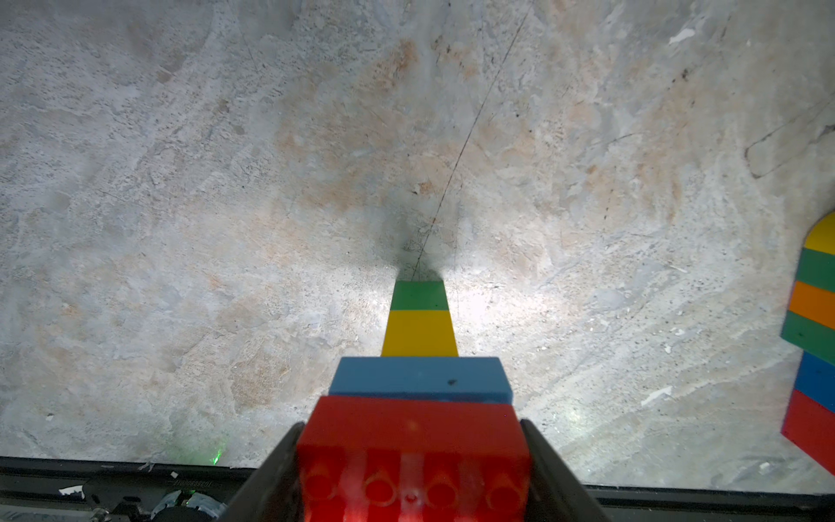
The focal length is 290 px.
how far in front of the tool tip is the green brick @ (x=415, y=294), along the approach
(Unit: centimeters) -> 8.4 centimeters ahead.
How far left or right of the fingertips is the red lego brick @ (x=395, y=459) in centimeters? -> 0.4 centimeters left, approximately.
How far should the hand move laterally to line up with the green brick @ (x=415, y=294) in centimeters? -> I'd say 0.2 centimeters right.
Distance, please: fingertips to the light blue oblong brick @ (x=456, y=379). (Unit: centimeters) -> Approximately 2.2 centimeters.
